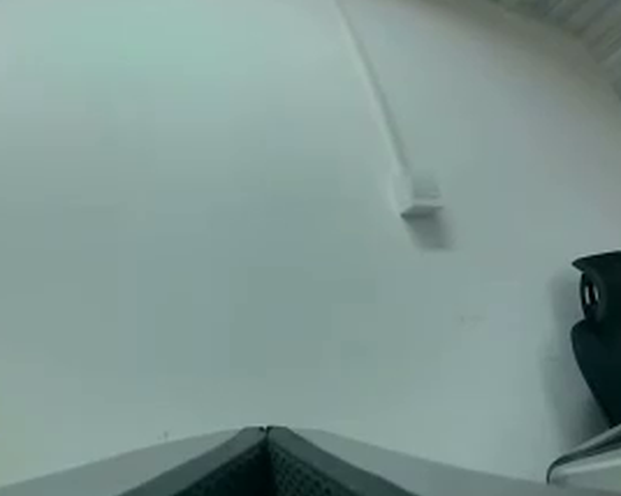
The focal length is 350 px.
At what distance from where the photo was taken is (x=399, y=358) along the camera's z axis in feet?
1.918

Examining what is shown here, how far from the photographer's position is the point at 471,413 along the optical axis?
59.6 centimetres

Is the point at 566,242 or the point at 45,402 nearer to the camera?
the point at 45,402

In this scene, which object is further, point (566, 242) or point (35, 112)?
point (566, 242)

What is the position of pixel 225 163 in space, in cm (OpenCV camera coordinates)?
(-14.9, -15.2, 60.1)

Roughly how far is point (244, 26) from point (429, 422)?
92.7 centimetres

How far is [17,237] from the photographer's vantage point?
17.07 inches

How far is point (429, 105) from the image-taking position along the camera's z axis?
0.861 meters

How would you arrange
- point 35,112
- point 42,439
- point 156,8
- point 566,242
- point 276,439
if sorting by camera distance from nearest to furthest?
point 276,439, point 42,439, point 35,112, point 156,8, point 566,242

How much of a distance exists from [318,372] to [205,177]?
37.6 centimetres

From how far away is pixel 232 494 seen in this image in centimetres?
8.2

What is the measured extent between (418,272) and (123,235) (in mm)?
526

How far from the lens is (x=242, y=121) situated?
64.5 cm

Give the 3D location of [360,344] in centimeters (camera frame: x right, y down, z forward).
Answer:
(8.4, 15.9, 56.8)

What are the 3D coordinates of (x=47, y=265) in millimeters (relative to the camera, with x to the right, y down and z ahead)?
(-394, 24, 439)

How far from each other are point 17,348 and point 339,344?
49.3cm

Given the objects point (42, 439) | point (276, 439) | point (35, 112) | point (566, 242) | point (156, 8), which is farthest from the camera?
point (566, 242)

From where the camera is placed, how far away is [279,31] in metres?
0.781

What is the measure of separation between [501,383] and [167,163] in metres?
0.762

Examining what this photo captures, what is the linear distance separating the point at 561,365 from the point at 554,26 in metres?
1.933

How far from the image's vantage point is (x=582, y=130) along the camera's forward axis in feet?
3.896

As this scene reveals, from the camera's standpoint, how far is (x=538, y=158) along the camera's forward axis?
0.969 meters
